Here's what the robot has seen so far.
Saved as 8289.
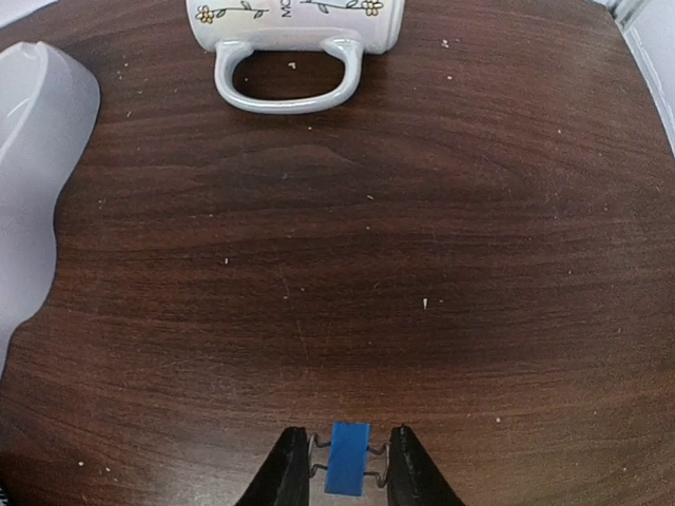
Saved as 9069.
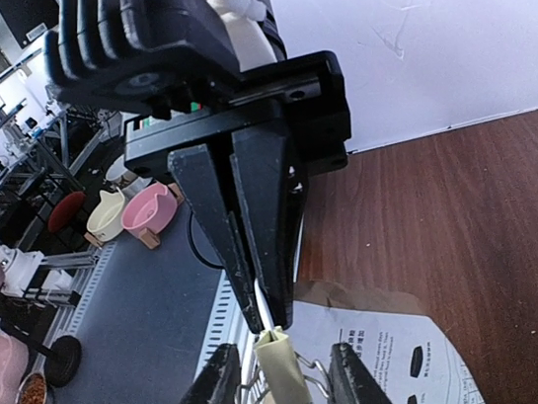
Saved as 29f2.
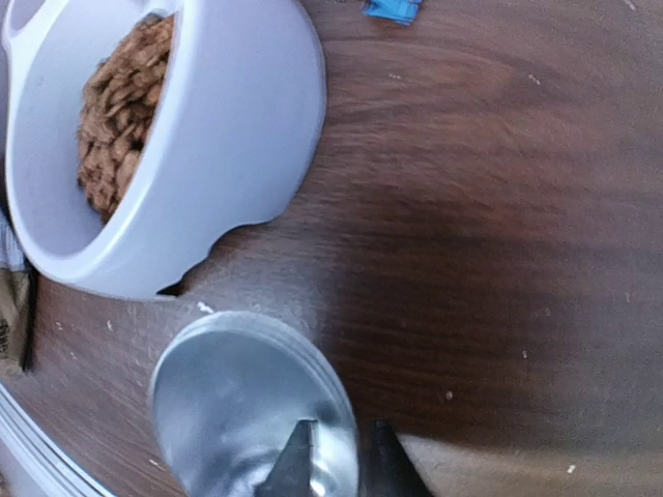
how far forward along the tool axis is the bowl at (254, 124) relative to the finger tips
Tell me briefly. 3.5 centimeters from the fingertips.
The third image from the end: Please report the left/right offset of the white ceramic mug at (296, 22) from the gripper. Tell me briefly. 2.7 centimeters to the left.
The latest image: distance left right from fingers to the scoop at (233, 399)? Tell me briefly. Best guess: 3.0 centimeters to the left.
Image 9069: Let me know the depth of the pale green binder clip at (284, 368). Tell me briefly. Roughly 9.5 centimeters from the viewpoint.
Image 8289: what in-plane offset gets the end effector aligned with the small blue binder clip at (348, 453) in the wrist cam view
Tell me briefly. Shift 0.0 centimeters to the right and 1.8 centimeters down.
